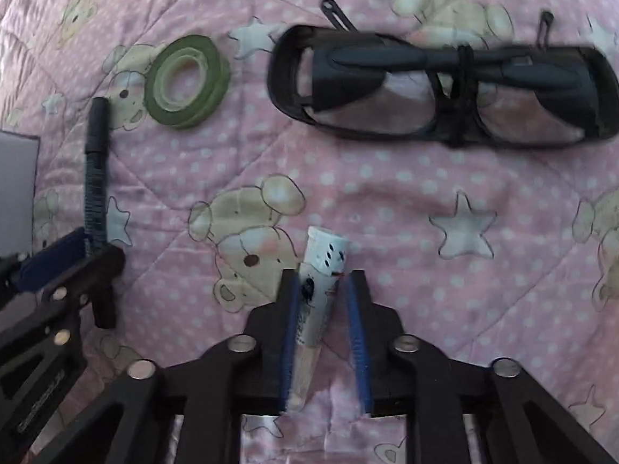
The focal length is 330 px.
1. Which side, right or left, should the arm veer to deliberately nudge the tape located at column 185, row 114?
left
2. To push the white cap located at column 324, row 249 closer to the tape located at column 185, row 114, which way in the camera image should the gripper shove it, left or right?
left
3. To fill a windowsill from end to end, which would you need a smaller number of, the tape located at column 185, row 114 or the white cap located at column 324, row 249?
the tape
